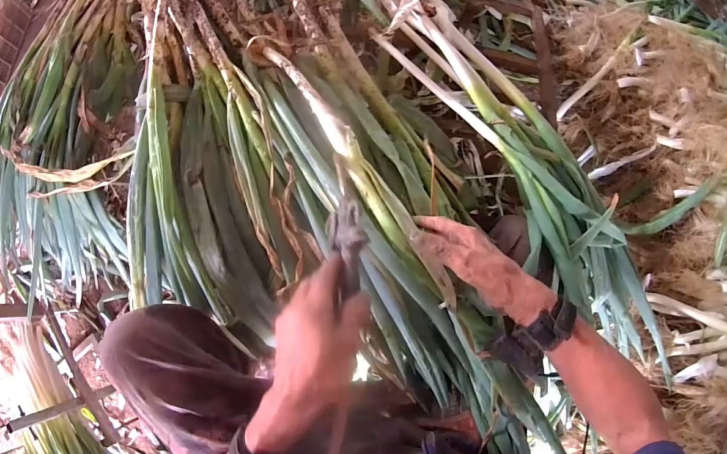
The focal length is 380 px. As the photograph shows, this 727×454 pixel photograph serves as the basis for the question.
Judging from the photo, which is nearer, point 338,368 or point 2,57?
point 338,368

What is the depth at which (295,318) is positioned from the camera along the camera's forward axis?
12.72 inches

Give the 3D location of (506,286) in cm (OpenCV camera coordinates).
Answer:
(14.6, 5.9, 36.0)

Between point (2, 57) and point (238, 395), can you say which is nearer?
point (238, 395)

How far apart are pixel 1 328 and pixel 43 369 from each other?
18.6 cm

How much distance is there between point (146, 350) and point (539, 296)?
44.2 centimetres

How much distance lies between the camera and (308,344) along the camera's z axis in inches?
12.14

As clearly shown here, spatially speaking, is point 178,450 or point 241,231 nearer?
point 178,450

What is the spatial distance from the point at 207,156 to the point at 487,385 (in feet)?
1.780

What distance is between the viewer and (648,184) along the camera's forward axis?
78.2 cm

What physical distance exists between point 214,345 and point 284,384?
25.6cm

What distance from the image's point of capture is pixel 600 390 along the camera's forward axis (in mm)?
303

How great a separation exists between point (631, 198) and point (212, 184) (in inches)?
39.32

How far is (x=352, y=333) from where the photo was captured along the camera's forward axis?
31.7 cm

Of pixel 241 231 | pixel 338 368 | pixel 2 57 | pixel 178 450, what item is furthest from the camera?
pixel 2 57

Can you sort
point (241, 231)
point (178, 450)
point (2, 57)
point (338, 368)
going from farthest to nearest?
point (2, 57)
point (241, 231)
point (178, 450)
point (338, 368)

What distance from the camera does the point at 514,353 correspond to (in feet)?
1.246

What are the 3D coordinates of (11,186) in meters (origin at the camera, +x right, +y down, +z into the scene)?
(-0.820, -0.099, 0.587)

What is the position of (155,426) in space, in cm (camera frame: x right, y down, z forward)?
(-25.4, 25.4, 37.0)

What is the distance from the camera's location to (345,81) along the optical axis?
60.5 centimetres

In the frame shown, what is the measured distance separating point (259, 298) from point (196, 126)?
0.306m

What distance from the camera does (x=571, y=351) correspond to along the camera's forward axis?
331mm

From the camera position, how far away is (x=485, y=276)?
1.194 ft
